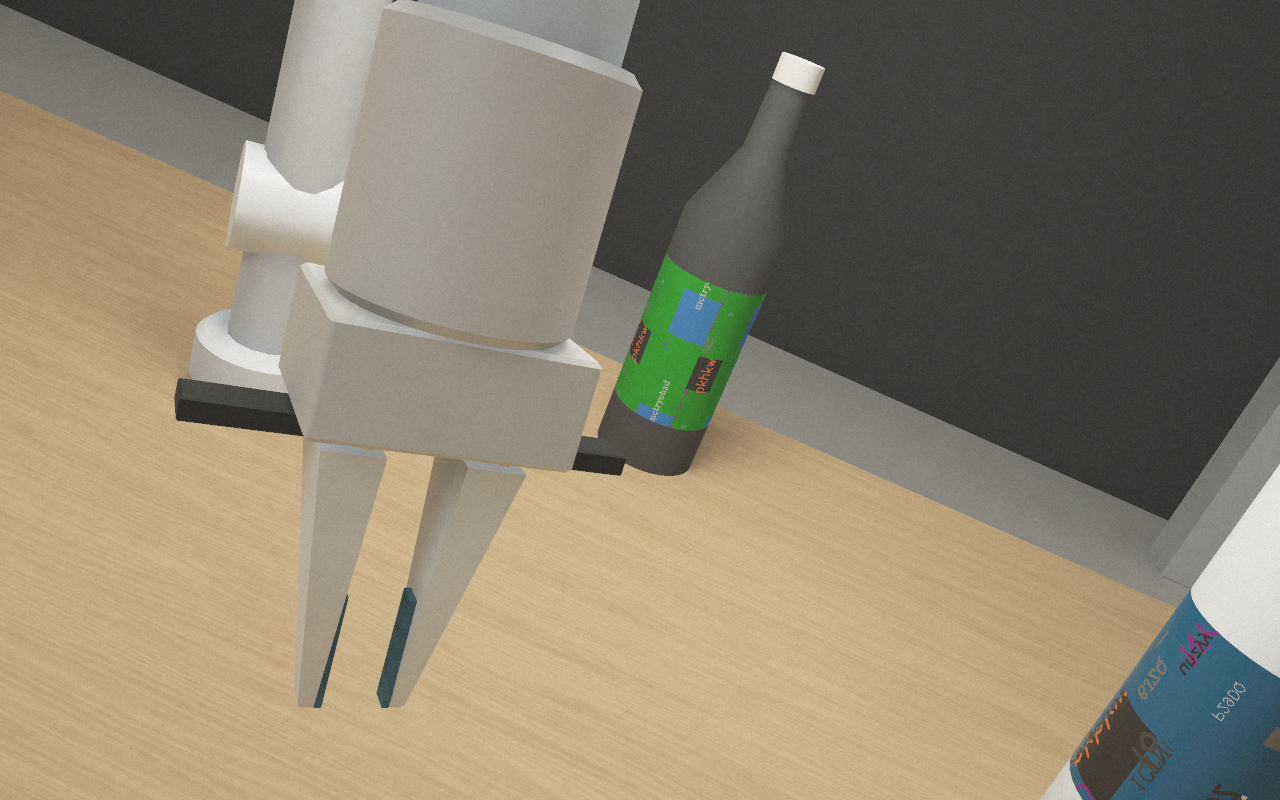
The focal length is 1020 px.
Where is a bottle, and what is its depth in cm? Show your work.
Location: (710, 288)
Opposite edges: (632, 466), (806, 60)
Span in the image = √((806 − 632)² + (466 − 60)²) = 442 px
Real span ≈ 30.1 cm
Depth = focal length × real span / span in the image = 1020 × 30.1 / 442 = 69.5 cm
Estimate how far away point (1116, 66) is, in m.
2.827
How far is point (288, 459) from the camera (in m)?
0.601
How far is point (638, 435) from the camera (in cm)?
73.5
